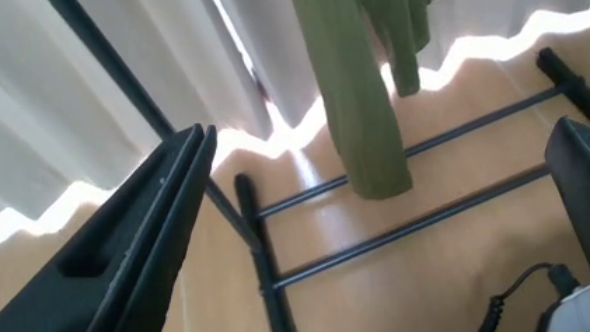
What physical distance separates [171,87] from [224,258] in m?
0.33

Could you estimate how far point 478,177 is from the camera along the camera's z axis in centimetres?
80.4

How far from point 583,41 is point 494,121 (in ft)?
0.91

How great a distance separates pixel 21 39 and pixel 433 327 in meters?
0.77

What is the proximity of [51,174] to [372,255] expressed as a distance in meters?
0.64

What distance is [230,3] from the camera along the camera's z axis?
2.371 ft

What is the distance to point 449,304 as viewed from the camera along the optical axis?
0.72 metres

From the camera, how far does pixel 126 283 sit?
0.371 feet

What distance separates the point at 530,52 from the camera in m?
0.90

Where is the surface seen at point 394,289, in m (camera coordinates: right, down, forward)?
(0.169, 0.207, 0.758)

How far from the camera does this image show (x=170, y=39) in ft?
2.51

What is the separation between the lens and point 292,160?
94.7 centimetres

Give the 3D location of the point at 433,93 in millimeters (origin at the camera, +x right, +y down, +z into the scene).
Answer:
(291, -153, 923)

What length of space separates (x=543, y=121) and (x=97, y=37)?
751 millimetres

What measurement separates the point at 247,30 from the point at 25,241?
67.6 centimetres

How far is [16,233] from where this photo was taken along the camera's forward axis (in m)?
1.05

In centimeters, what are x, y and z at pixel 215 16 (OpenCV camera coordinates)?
(-12.3, -23.9, 73.8)

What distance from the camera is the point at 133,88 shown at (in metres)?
0.55
